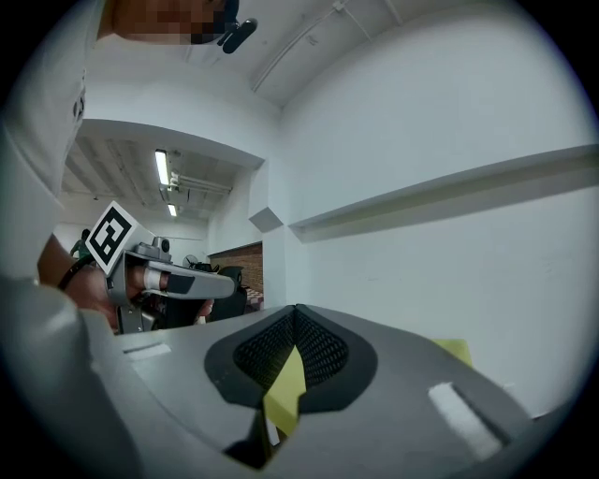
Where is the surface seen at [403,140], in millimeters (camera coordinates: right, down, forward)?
(530, -482, 534)

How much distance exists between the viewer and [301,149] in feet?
3.736

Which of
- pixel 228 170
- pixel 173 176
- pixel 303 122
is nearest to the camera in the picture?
pixel 303 122

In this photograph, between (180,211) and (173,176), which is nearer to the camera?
(173,176)

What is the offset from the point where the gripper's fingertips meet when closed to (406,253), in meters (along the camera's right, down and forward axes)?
(0.583, 0.037, 0.539)

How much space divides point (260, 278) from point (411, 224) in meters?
1.827

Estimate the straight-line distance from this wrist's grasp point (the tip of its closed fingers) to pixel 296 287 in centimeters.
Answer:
110.8

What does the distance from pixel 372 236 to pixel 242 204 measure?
2.113 m

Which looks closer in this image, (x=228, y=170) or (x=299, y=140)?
(x=299, y=140)

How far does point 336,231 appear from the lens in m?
1.011

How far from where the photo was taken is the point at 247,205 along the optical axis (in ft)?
6.976

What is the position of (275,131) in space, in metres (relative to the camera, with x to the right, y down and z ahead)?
(-0.269, -1.216, 1.409)

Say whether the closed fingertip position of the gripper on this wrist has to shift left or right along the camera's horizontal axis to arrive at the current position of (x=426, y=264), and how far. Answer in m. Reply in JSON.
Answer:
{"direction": "right", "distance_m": 0.648}

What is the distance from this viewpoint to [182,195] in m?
3.214

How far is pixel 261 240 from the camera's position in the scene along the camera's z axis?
165.6 centimetres

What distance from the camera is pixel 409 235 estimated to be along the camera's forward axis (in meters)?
0.643

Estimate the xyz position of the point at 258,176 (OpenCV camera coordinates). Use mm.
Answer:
(-403, -604, 1333)

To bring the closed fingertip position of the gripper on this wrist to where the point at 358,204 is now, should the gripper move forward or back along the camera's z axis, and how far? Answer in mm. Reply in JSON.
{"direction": "forward", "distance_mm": 651}

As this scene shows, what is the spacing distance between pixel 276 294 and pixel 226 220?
2.606m

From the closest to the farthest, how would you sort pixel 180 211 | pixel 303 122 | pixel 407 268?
pixel 407 268 < pixel 303 122 < pixel 180 211

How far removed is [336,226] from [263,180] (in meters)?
0.785

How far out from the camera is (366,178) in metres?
0.694

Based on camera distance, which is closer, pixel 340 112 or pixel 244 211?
pixel 340 112

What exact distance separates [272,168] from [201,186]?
99.82 inches

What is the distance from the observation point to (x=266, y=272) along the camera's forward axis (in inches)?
53.24

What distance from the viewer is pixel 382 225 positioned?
0.763 metres

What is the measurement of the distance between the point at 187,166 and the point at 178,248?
416.4 cm
